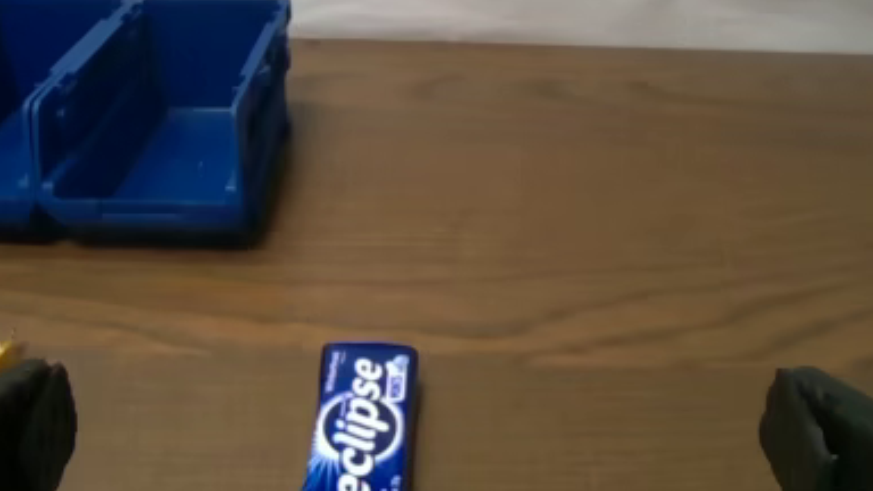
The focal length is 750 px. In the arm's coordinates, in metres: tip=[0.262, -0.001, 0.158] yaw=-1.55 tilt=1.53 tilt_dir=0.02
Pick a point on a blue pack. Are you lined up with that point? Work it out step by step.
Blue pack: pixel (355, 485)
Going straight down, the gripper lands: below the picture
Gap right in the picture ≈ -0.021 m
Gap up in the picture ≈ 0.078 m
Picture right, in the arm's axes = (cos(yaw), sin(yaw)) = (cos(-1.55), sin(-1.55)) = (0.021, -1.000)
Picture up, in the arm's axes = (-sin(yaw), cos(yaw)) = (1.000, 0.021)
Move = gap right * picture right + gap up * picture up = -0.021 * (0.021, -1.000) + 0.078 * (1.000, 0.021) = (0.078, 0.023) m
Target = tip + move = (0.262, -0.001) + (0.078, 0.023) = (0.340, 0.022) m
Distance to move = sqrt(0.078^2 + 0.023^2) = 0.081 m
Lined up (within 0.02 m)? 0.081 >= 0.02, so no
